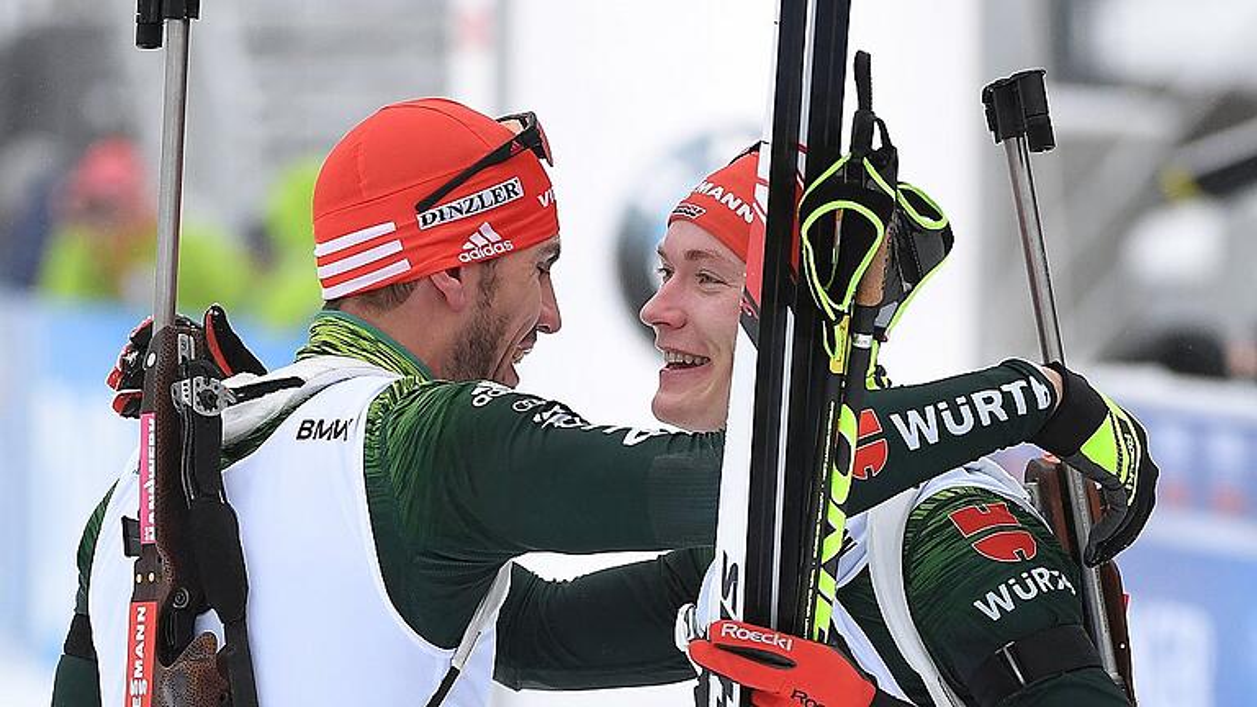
I'm trying to figure out if the sunglasses on head @ (498,154) or the black glove @ (1103,462) is closer to the camera. Which? -> The black glove is in front.
Using depth, how far is the black glove @ (1103,462) from the rifle stock @ (1064,531)? I need it in cm. -> 29 cm
Estimate the distance from the camera to the rifle stock @ (1064,531). I need it in cm. -> The camera is 251 cm from the rifle stock @ (1064,531).
